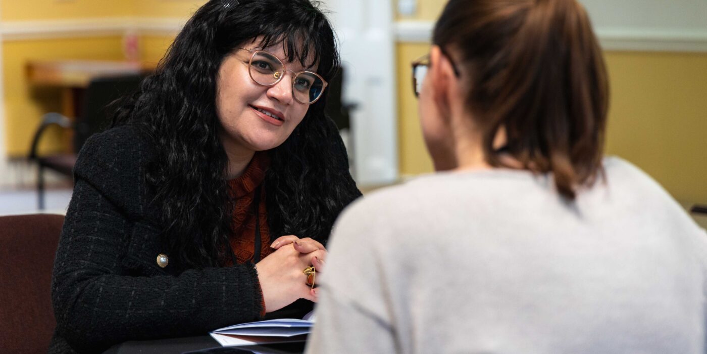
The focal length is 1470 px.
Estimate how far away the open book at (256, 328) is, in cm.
185.1
